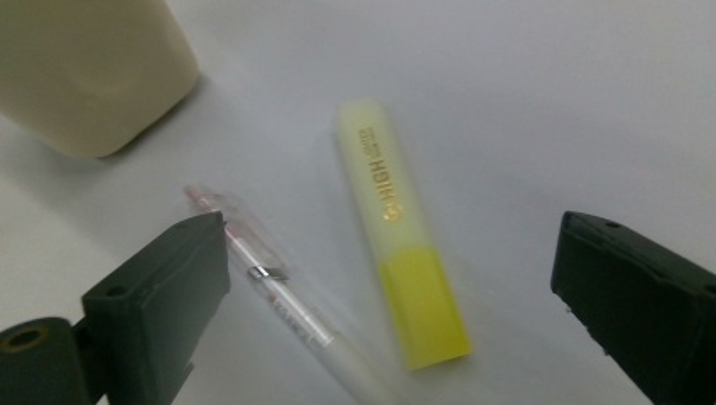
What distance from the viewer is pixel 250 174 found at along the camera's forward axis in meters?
0.175

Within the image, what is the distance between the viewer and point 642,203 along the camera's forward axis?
156mm

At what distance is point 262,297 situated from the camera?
0.149 meters

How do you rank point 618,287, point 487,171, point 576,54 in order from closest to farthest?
point 618,287 → point 487,171 → point 576,54

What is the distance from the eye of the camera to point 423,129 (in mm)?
180

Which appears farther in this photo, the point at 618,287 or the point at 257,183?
the point at 257,183

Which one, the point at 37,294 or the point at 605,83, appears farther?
the point at 605,83

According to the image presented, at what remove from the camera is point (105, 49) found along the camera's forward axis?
0.479 feet

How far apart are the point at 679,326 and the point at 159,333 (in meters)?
0.088

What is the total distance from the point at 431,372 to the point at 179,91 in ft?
0.575

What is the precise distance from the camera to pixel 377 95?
191mm

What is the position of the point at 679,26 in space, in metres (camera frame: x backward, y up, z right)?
(-0.198, 0.095, 0.174)

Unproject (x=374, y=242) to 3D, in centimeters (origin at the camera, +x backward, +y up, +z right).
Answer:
(-14.8, -1.6, 0.7)

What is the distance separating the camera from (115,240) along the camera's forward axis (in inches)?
6.50

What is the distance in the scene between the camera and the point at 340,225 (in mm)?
161

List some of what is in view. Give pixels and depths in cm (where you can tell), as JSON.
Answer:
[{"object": "yellow highlighter", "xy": [404, 279], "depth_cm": 13.4}, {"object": "clear pen", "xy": [265, 282]}]

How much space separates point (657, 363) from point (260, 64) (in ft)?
0.680
